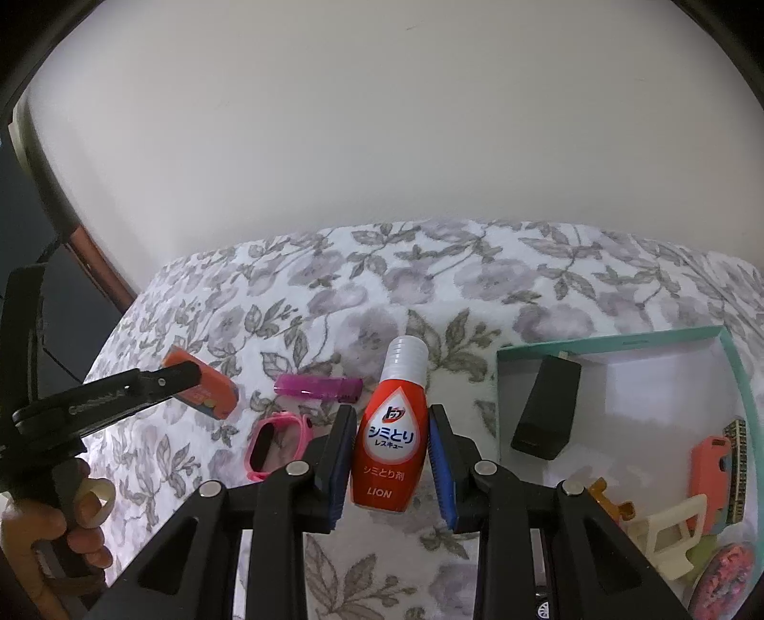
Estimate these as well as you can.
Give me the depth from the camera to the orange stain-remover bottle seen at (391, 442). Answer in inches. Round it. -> 4 inches.
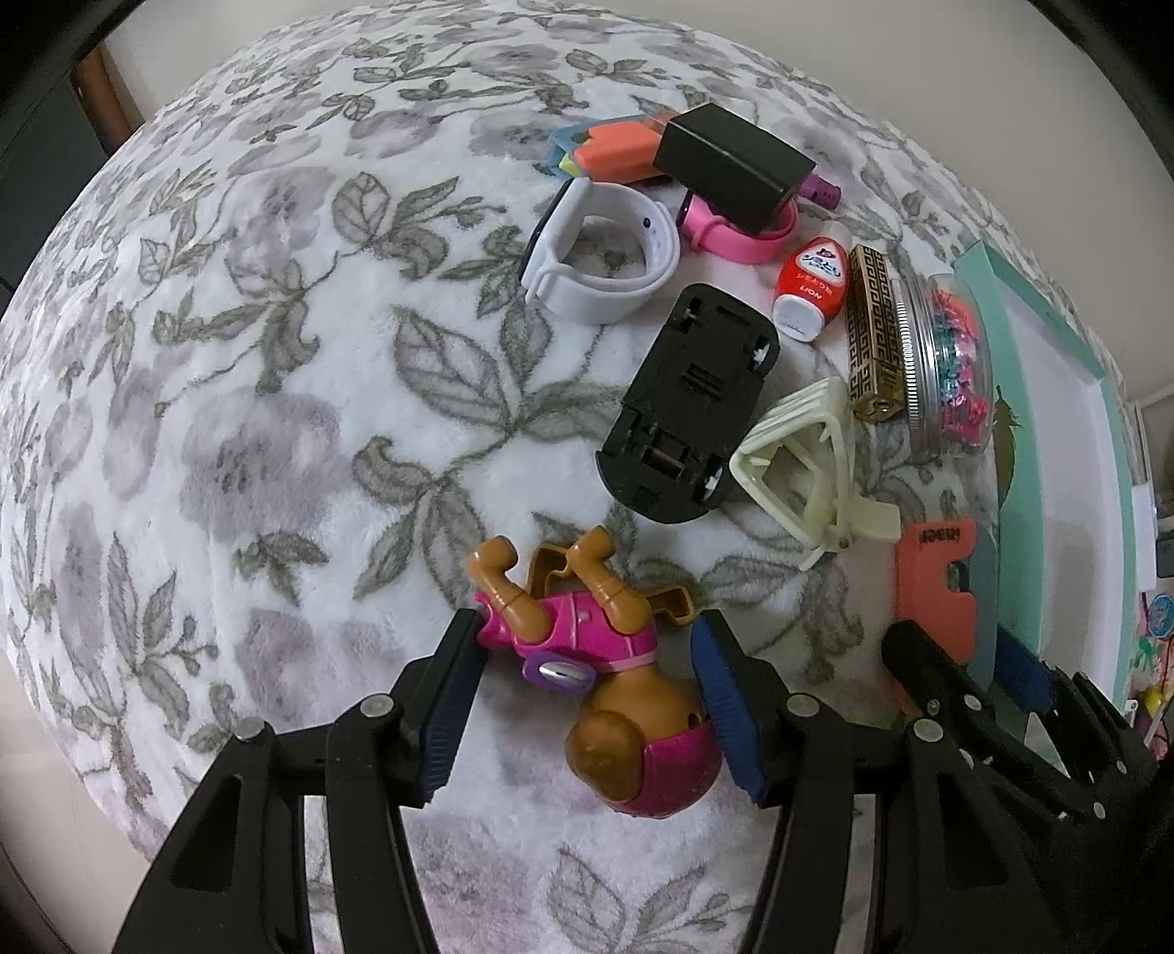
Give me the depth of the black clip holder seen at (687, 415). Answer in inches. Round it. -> 5 inches.
